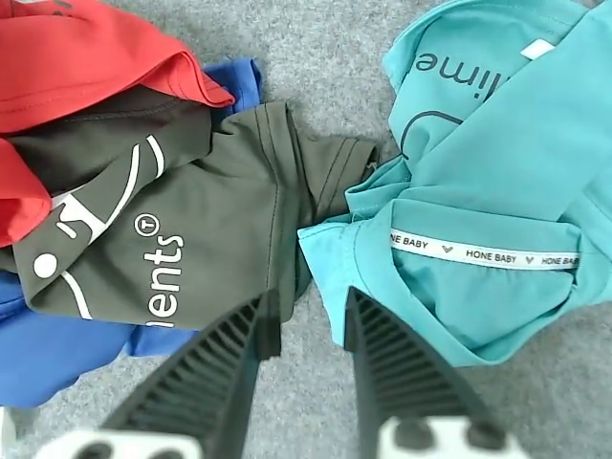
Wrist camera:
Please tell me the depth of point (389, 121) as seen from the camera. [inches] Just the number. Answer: 10.3
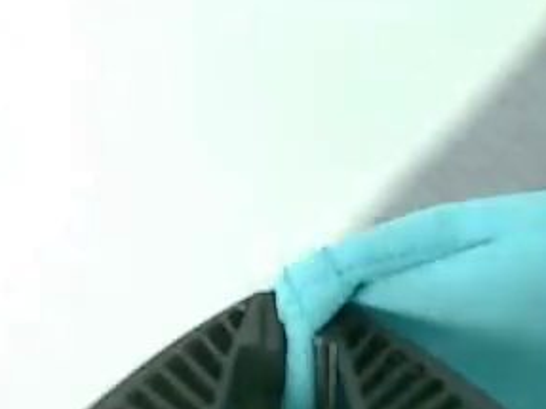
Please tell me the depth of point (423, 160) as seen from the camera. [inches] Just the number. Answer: 19.0
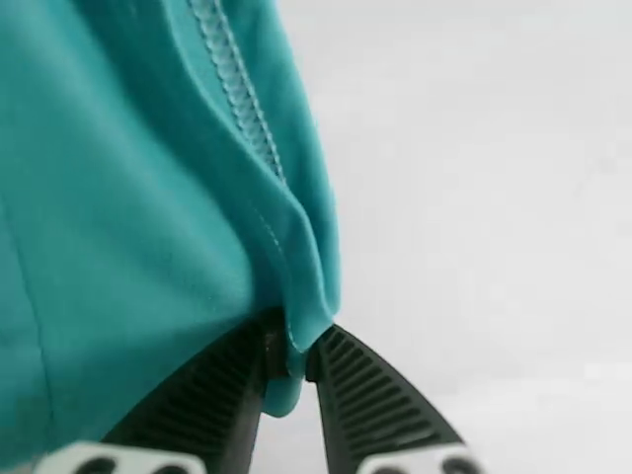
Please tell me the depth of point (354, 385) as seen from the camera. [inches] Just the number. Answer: 3.9
